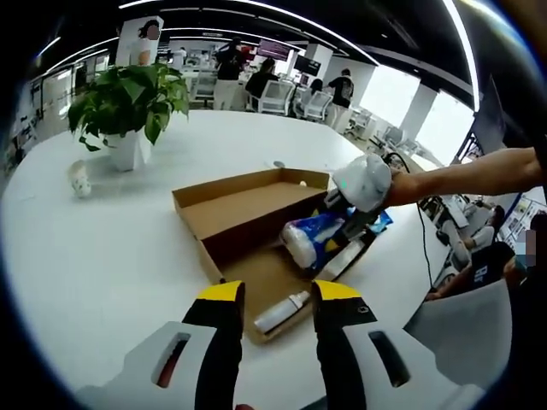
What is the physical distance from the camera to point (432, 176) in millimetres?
214

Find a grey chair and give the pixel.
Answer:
[461, 325]

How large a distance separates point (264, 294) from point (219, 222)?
0.463 ft

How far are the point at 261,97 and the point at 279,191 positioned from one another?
2452mm

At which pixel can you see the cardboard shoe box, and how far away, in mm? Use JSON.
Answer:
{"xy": [248, 205], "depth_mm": 338}

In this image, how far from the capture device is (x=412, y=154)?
2.035 metres

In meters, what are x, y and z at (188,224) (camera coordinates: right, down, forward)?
(-0.145, 0.033, 0.260)

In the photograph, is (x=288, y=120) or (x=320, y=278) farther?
(x=288, y=120)

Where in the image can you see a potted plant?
[128, 103]

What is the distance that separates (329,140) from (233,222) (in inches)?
34.88

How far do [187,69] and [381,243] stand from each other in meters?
5.802

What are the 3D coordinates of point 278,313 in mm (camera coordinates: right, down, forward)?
(-3, 163, 234)

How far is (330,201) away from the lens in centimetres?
33.0

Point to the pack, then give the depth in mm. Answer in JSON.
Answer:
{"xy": [313, 239], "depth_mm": 308}

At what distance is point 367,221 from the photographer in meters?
0.272

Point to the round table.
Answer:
(103, 256)

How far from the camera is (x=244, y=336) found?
8.45 inches

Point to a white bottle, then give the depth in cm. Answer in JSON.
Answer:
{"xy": [282, 313], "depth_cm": 23.3}

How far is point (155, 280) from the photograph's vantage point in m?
0.229

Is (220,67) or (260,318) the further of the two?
(220,67)

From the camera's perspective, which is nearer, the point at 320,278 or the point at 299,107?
the point at 320,278

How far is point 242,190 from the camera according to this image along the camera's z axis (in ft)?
1.409

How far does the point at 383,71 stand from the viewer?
3.784m
